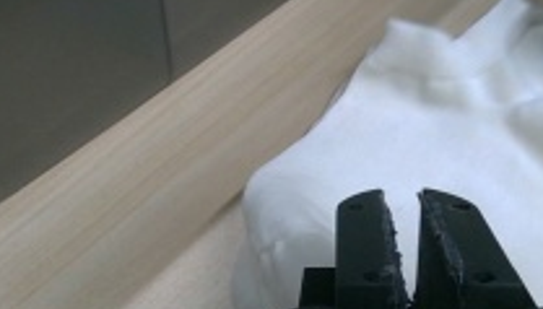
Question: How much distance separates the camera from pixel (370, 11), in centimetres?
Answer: 21.1 centimetres

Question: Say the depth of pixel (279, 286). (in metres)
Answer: 0.133 metres

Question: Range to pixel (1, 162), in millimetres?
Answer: 151 millimetres

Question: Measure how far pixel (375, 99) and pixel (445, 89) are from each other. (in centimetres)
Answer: 2.2 centimetres

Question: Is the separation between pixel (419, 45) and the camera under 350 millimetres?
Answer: Yes

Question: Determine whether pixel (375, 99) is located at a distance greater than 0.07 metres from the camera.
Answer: Yes

